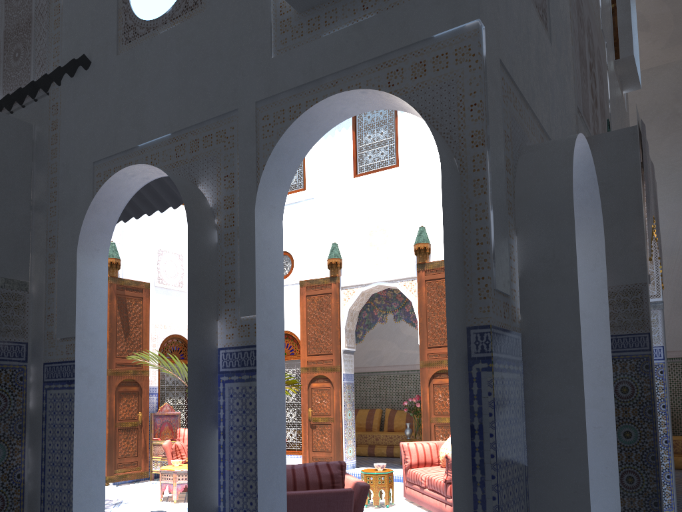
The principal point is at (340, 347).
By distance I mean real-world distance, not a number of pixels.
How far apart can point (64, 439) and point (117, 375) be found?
15.4ft

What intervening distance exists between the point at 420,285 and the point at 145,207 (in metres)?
3.88

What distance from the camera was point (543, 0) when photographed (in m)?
2.51

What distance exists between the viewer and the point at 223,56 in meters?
2.23

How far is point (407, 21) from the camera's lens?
1.81 m

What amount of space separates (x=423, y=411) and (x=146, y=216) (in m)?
4.44

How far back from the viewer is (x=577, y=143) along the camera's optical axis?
215 cm

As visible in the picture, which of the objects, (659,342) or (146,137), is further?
(659,342)

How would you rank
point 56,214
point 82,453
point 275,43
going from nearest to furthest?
point 275,43, point 82,453, point 56,214

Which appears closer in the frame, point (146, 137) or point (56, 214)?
point (146, 137)

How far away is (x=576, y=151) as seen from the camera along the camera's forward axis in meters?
2.20

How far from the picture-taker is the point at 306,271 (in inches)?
304

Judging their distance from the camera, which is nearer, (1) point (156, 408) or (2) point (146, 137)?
(2) point (146, 137)

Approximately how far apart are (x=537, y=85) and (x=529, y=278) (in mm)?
919

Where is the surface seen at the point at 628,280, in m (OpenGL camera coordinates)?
(1.50, 0.35, -3.05)

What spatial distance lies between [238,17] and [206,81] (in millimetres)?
258

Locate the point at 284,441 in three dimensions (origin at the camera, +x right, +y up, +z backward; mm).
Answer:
(-189, -312, -1963)

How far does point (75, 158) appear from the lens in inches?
106

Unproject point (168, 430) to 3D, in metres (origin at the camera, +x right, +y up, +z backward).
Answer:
(-2.28, -1.08, -7.68)

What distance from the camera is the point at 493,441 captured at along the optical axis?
5.23 feet

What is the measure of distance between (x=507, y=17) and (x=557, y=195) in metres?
0.65

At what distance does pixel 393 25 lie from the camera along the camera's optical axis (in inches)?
72.1

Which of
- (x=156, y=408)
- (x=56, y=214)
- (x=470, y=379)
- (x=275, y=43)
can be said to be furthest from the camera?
(x=156, y=408)
